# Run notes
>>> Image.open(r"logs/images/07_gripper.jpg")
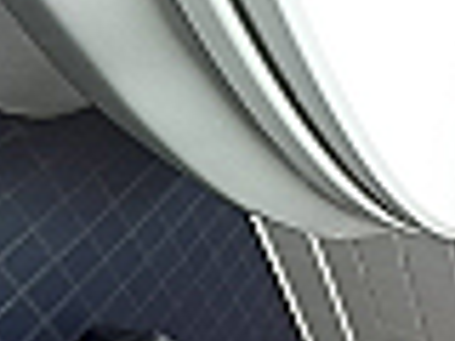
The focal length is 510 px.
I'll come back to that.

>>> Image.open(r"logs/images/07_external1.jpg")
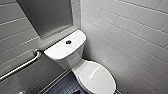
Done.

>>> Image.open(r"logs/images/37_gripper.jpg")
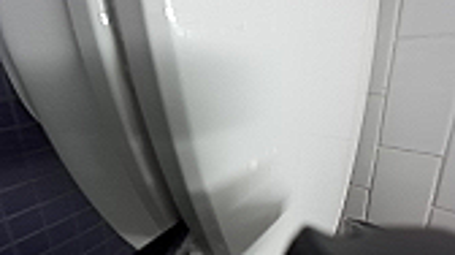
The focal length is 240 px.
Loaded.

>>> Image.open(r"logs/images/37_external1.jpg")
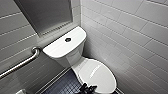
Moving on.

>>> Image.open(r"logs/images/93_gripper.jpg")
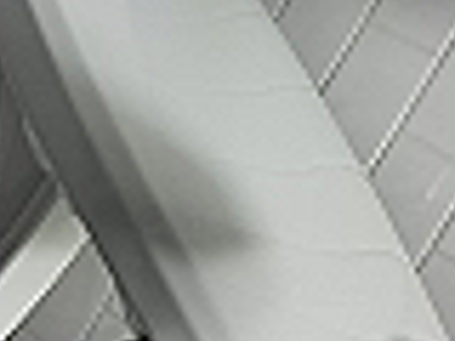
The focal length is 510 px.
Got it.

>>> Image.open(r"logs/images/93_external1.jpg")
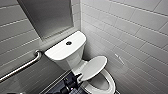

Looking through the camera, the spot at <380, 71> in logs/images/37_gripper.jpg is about 375 mm away.
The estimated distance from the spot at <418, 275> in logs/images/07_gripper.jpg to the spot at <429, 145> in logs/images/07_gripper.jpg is 580 mm.
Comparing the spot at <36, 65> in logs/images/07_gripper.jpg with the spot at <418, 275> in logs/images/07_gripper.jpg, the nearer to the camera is the spot at <36, 65> in logs/images/07_gripper.jpg.
